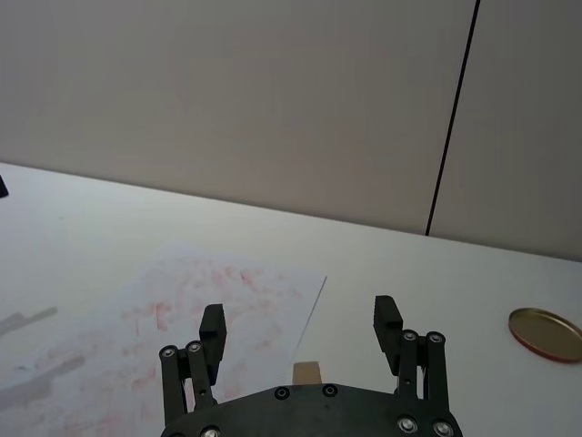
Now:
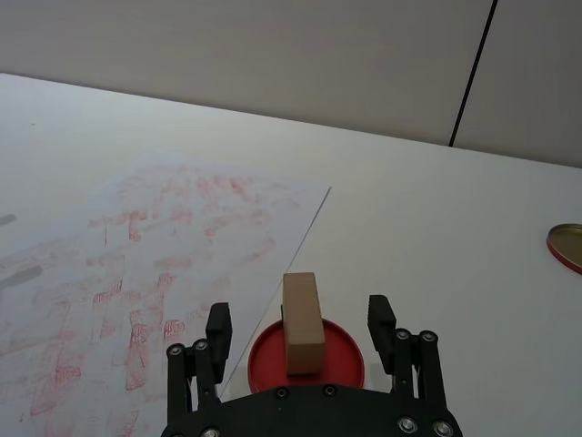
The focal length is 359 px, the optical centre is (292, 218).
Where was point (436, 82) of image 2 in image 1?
[411, 184]
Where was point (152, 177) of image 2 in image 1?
[172, 269]
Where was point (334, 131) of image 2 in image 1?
[326, 223]
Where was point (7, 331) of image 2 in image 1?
[61, 417]
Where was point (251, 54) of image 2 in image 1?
[255, 158]
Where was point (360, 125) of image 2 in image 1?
[348, 217]
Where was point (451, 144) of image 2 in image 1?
[427, 233]
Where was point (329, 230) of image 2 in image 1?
[326, 318]
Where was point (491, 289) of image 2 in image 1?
[463, 369]
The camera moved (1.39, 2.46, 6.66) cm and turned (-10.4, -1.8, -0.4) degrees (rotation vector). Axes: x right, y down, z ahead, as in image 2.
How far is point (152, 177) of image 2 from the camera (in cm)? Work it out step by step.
Same point in image 1: (172, 269)
Lens distortion: small
Corrected for the turn = (172, 269) rotated by (10.4, 1.8, 0.4) degrees = (185, 203)
Disparity in x = 185 − 152 = 33 px
Pixels from centre = 185 − 292 = -107 px
Depth = (focal length × move right − pixels from centre × move ahead) ÷ disparity = (359 × 1.39 − (-107) × 6.66) ÷ 33 = (499.01 − (-712.62)) ÷ 33 = 1211.63 ÷ 33 = 36.7 cm
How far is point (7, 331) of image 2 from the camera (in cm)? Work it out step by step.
Same point in image 1: (61, 417)
Lens distortion: small
Corrected for the turn = (61, 417) rotated by (10.4, 1.8, 0.4) degrees = (92, 335)
Disparity in x = 92 − 7 = 85 px
Pixels from centre = 92 − 292 = -200 px
Depth = (focal length × move right − pixels from centre × move ahead) ÷ disparity = (359 × 1.39 − (-200) × 6.66) ÷ 85 = (499.01 − (-1332)) ÷ 85 = 1831.01 ÷ 85 = 21.5 cm
